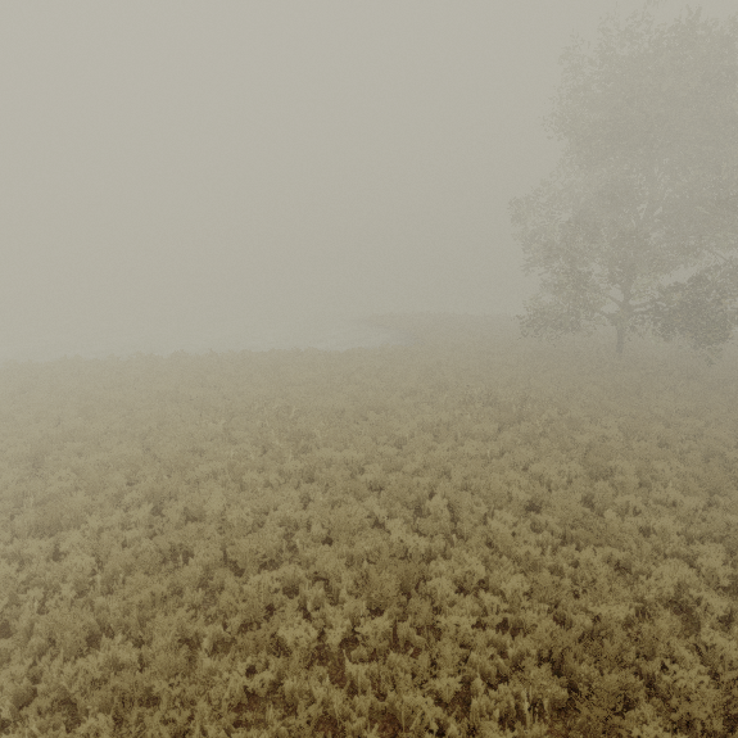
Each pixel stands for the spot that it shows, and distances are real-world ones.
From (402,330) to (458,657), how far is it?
3205 cm

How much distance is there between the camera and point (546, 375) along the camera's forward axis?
2151 centimetres

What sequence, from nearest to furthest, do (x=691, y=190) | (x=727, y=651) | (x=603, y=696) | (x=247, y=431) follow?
(x=603, y=696)
(x=727, y=651)
(x=247, y=431)
(x=691, y=190)

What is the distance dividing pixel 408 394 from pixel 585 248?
48.0 ft

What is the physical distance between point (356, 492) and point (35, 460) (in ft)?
30.3

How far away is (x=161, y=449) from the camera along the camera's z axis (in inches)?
466

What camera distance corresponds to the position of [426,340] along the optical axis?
31.7 meters

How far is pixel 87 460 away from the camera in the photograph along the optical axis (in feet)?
36.1

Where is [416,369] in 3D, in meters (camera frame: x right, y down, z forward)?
(2.55, 0.01, 22.47)

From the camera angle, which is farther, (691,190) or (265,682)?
(691,190)

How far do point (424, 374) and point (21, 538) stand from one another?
638 inches

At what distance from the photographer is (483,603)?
24.2 ft

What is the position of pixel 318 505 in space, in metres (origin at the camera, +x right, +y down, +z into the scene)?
(-1.18, 3.18, 9.57)

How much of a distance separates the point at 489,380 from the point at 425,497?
10983 mm

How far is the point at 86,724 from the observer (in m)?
4.95

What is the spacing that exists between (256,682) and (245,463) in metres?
6.33

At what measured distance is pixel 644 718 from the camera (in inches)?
220

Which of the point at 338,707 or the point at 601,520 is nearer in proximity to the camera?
the point at 338,707

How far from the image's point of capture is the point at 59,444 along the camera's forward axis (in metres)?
12.3

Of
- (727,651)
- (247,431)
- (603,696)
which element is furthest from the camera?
(247,431)

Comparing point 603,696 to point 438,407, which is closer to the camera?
point 603,696

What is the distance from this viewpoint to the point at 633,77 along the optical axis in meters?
21.1
